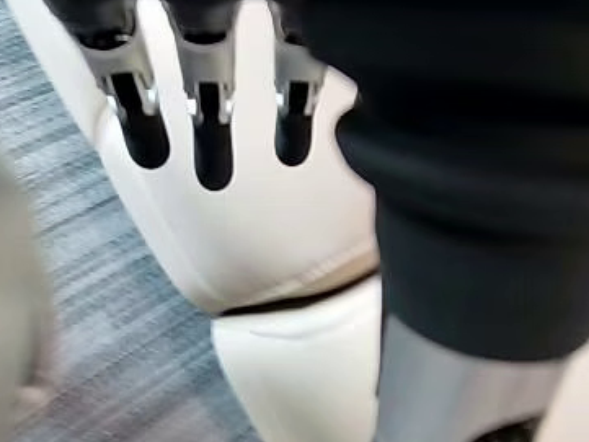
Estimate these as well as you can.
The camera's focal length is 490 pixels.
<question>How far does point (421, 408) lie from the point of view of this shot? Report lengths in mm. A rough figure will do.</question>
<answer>90</answer>
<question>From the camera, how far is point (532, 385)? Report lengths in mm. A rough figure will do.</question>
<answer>77</answer>
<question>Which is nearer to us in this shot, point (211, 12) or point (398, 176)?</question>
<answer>point (398, 176)</answer>
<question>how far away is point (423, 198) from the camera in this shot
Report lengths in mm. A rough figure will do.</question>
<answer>64</answer>
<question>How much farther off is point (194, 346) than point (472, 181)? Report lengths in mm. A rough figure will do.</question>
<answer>537</answer>
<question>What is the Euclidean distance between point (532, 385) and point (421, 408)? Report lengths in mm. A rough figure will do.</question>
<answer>21</answer>
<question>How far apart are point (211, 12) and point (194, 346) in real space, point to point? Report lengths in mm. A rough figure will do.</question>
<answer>543</answer>
